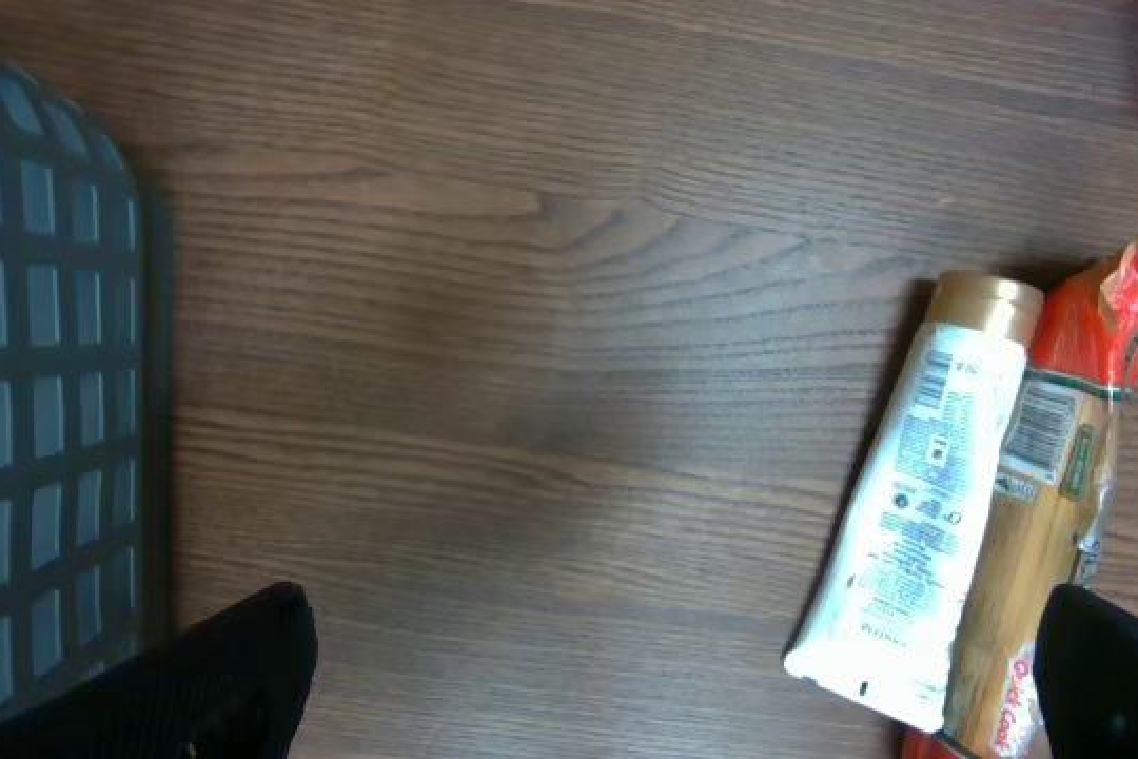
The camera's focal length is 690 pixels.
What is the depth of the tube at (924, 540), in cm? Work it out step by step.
True size ≈ 21.1 cm
Edges: (859, 701), (1027, 287)
Apparent size = √((1027 − 859)² + (701 − 287)²) = 447 px
Distance = focal length × true size ÷ apparent size = 690 × 21.1 ÷ 447 = 32.6 cm
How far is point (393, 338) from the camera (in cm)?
32.5
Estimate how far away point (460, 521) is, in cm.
33.3
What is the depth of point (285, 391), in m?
0.322
